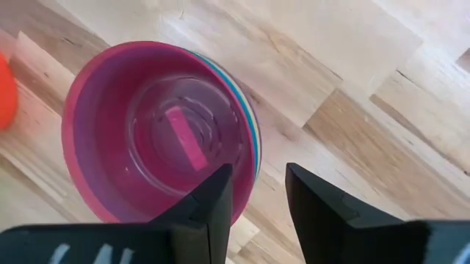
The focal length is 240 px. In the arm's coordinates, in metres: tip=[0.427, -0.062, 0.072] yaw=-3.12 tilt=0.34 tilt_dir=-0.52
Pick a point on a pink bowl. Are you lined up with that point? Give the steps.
Pink bowl: at (156, 127)
Where the gripper would land: (281, 139)
Gap right in the picture ≈ -0.090 m
Gap up in the picture ≈ 0.009 m
Picture right, in the arm's axes = (cos(yaw), sin(yaw)) = (cos(-3.12), sin(-3.12)) = (-1.000, -0.022)
Picture up, in the arm's axes = (-sin(yaw), cos(yaw)) = (0.022, -1.000)
Move = gap right × picture right + gap up × picture up = -0.090 × (-1.000, -0.022) + 0.009 × (0.022, -1.000) = (0.090, -0.007) m
Target = tip + move = (0.427, -0.062) + (0.090, -0.007) = (0.517, -0.069) m
Distance to move = √(0.090² + (-0.007)²) = 0.090 m
Lined up (within 0.02 m)? 0.090 ≥ 0.02, so no
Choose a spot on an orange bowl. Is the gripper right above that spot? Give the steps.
Orange bowl: at (9, 92)
Where the gripper would land: (281, 139)
Gap right in the picture ≈ -0.253 m
Gap up in the picture ≈ 0.035 m
Picture right, in the arm's axes = (cos(yaw), sin(yaw)) = (cos(-3.12), sin(-3.12)) = (-1.000, -0.022)
Picture up, in the arm's axes = (-sin(yaw), cos(yaw)) = (0.022, -1.000)
Move = gap right × picture right + gap up × picture up = -0.253 × (-1.000, -0.022) + 0.035 × (0.022, -1.000) = (0.254, -0.029) m
Target = tip + move = (0.427, -0.062) + (0.254, -0.029) = (0.681, -0.091) m
Distance to move = √(0.254² + (-0.029)²) = 0.256 m
Lined up (within 0.02 m)? 0.256 ≥ 0.02, so no
